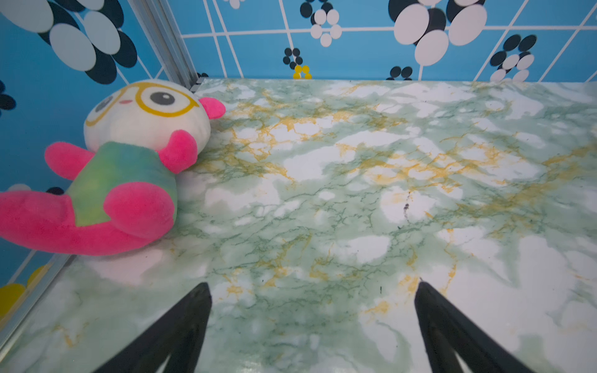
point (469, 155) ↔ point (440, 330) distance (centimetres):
25.7
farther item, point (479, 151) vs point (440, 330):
point (479, 151)
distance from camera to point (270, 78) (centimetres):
43.4
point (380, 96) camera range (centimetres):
34.8
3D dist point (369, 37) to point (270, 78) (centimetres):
20.1
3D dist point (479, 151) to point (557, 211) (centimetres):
9.2
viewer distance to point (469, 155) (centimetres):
26.3
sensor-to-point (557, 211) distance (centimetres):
21.3
